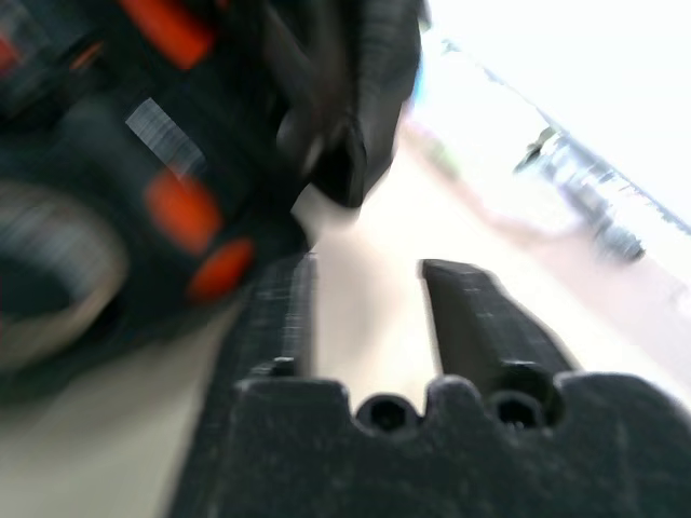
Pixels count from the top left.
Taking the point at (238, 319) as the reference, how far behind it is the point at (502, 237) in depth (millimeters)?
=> 277
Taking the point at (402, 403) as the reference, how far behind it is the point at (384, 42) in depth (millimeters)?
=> 55
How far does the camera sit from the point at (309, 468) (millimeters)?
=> 51
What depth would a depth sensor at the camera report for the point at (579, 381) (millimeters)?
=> 65
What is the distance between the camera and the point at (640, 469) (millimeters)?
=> 51
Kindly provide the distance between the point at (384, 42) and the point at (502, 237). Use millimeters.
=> 264
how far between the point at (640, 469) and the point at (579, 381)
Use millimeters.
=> 15
